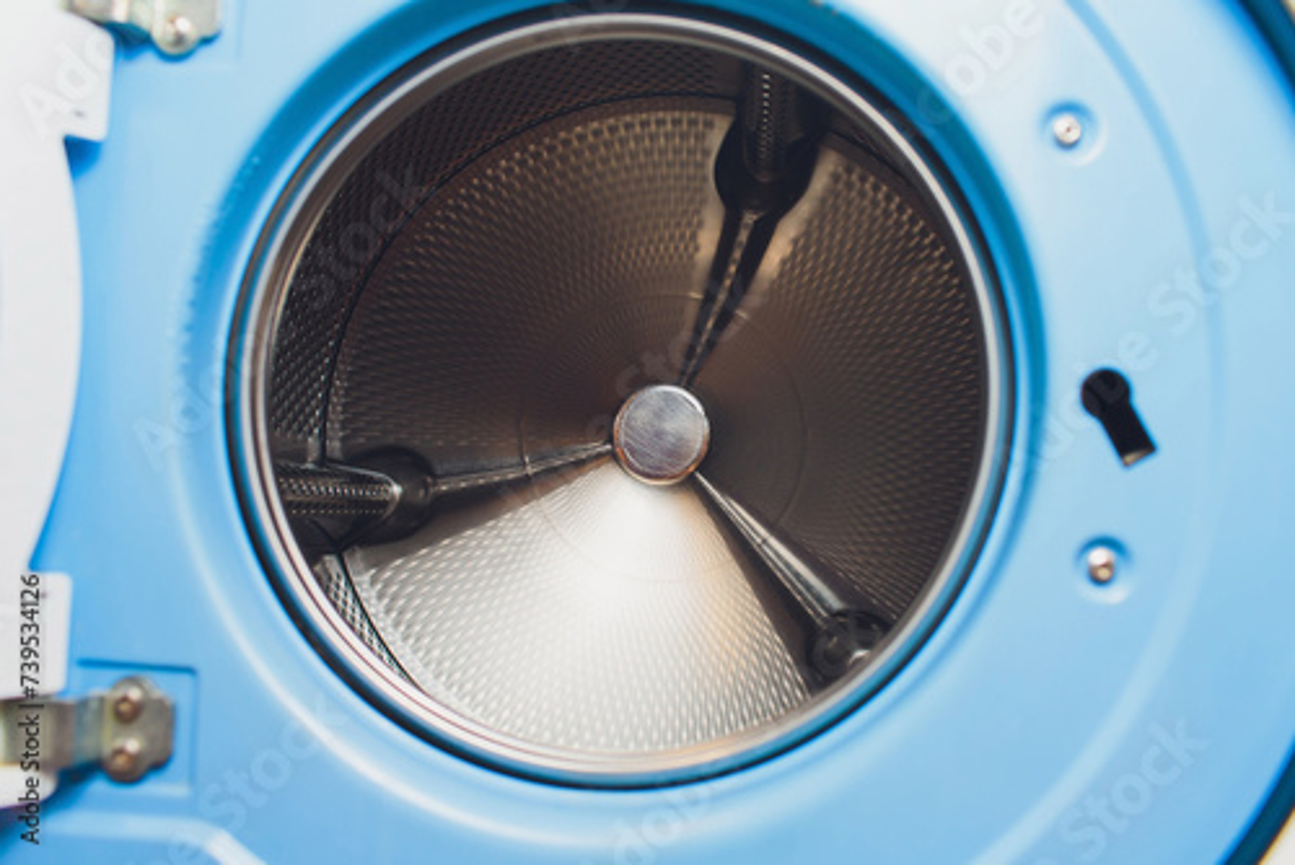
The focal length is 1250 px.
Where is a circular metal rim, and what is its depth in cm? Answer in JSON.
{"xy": [309, 589], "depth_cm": 61.6}
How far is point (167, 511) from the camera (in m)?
0.60
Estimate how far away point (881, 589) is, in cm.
73.3
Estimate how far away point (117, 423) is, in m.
0.60
